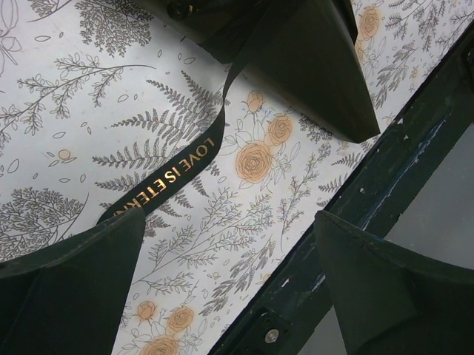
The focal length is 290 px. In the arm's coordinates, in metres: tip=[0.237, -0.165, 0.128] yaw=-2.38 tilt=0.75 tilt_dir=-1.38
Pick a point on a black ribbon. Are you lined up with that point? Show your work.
Black ribbon: pixel (167, 180)
Spot straight below the gripper: (172, 170)
Offset right in the picture ≈ -0.005 m
Offset up in the picture ≈ -0.008 m
Picture right, in the arm's axes = (cos(yaw), sin(yaw)) = (cos(-2.38), sin(-2.38)) = (-0.724, -0.690)
Picture up, in the arm's axes = (-sin(yaw), cos(yaw)) = (0.690, -0.724)
Move = offset right * picture right + offset up * picture up = -0.005 * (-0.724, -0.690) + (-0.008) * (0.690, -0.724) = (-0.002, 0.009) m
Target = tip + move = (0.237, -0.165) + (-0.002, 0.009) = (0.235, -0.156) m
Distance to move = sqrt((-0.002)^2 + 0.009^2) = 0.009 m
Lined up (within 0.02 m)? 0.009 < 0.02, so yes
